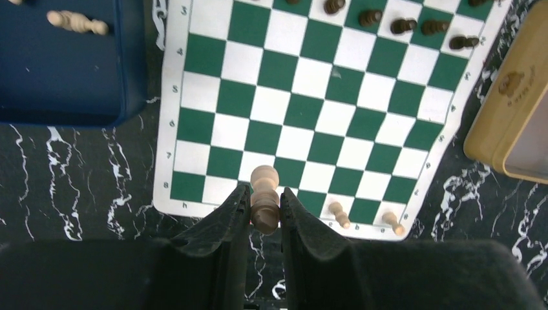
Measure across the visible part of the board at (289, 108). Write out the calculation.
Physical span ≈ 33.7 cm
Edges: (161, 99), (459, 121)
Apparent span = √((459 − 161)² + (121 − 99)²) = 299 px
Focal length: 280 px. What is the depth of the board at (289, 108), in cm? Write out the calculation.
Depth = focal length × physical span / apparent span = 280 × 33.7 / 299 = 31.6 cm
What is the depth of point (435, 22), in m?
0.28
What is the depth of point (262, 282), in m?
0.39
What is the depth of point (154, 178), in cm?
31.7
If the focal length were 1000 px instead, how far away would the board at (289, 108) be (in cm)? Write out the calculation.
Depth = focal length × physical span / apparent span = 1000 × 33.7 / 299 = 112.7 cm
